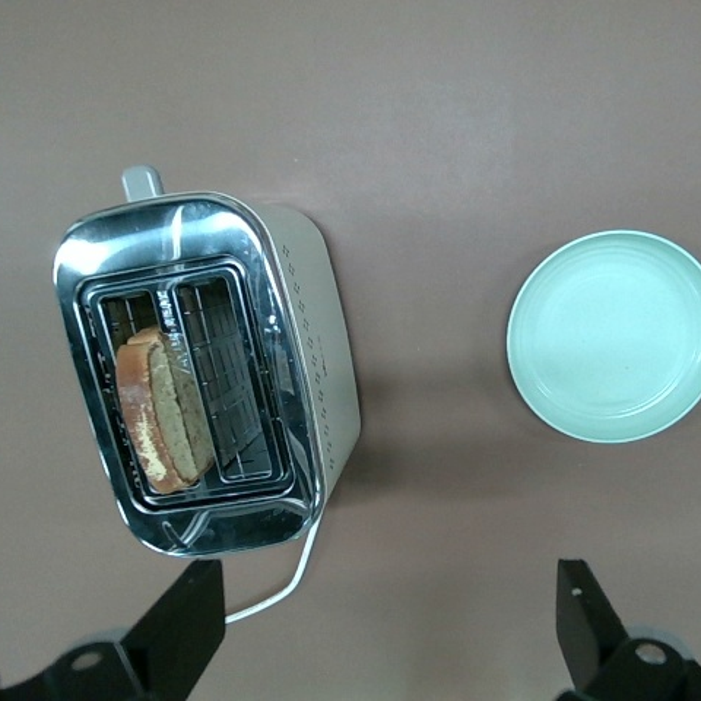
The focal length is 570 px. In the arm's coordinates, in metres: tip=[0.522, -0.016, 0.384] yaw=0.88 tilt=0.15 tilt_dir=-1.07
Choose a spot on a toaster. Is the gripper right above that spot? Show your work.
Toaster: pixel (230, 276)
Spot straight below the gripper: (439, 331)
Offset right in the image ≈ -0.126 m
Offset up in the image ≈ 0.070 m
Image right, in the arm's axes = (cos(yaw), sin(yaw)) = (cos(0.88), sin(0.88)) = (0.637, 0.771)
Image up, in the arm's axes = (-sin(yaw), cos(yaw)) = (-0.771, 0.637)
Move = offset right × image right + offset up × image up = -0.126 × (0.637, 0.771) + 0.070 × (-0.771, 0.637) = (-0.134, -0.053) m
Target = tip + move = (0.522, -0.016) + (-0.134, -0.053) = (0.388, -0.069) m
Distance to move = √((-0.134)² + (-0.053)²) = 0.144 m
Lined up (within 0.02 m)? 0.144 ≥ 0.02, so no
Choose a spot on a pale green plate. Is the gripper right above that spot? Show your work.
Pale green plate: pixel (617, 324)
Spot straight below the gripper: (439, 331)
Offset right in the image ≈ 0.167 m
Offset up in the image ≈ 0.005 m
Image right, in the arm's axes = (cos(yaw), sin(yaw)) = (cos(0.88), sin(0.88)) = (0.637, 0.771)
Image up, in the arm's axes = (-sin(yaw), cos(yaw)) = (-0.771, 0.637)
Move = offset right × image right + offset up × image up = 0.167 × (0.637, 0.771) + 0.005 × (-0.771, 0.637) = (0.103, 0.132) m
Target = tip + move = (0.522, -0.016) + (0.103, 0.132) = (0.625, 0.116) m
Distance to move = √(0.103² + 0.132²) = 0.167 m
Lined up (within 0.02 m)? 0.167 ≥ 0.02, so no
